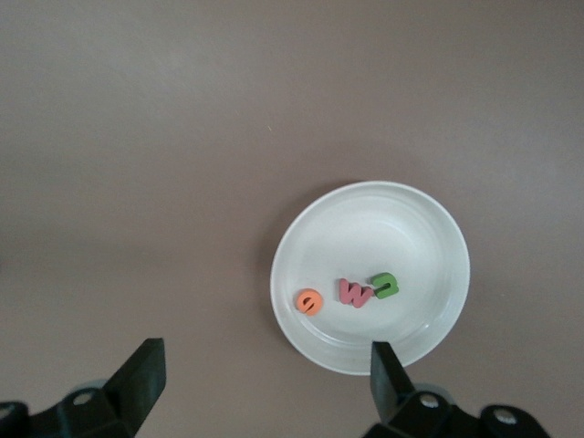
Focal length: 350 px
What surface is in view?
It is a plain, smooth, greyish-brown surface.
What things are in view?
White plate, orange, pink and green letter-shaped pieces, black gripper fingers
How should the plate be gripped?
Gently, by its rim, kept level
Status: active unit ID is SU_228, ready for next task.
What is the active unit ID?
SU_228
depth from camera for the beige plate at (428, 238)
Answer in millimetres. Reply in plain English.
Roughly 355 millimetres.
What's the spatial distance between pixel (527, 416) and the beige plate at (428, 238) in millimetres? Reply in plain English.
271 millimetres or so.
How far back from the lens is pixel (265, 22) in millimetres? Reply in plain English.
Roughly 319 millimetres.
